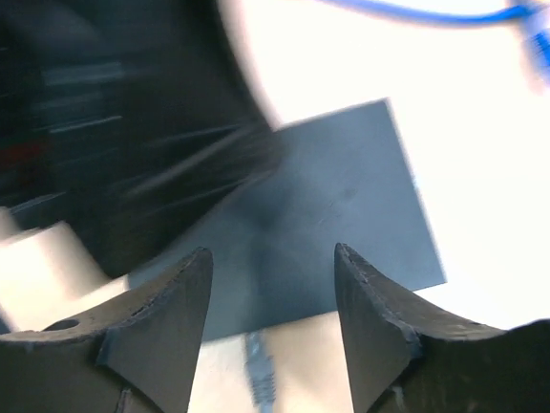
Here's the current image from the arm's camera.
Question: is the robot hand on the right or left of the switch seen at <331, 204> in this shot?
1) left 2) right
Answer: 1) left

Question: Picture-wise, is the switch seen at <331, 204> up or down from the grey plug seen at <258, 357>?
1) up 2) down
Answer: 1) up

